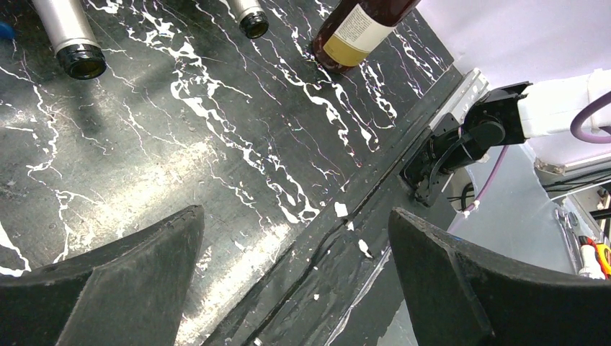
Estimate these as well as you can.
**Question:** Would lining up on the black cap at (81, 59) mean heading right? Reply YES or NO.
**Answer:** NO

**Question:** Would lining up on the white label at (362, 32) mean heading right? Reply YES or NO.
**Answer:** YES

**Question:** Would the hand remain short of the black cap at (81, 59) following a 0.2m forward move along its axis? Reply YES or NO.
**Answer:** NO

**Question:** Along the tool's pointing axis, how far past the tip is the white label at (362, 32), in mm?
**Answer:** 305mm

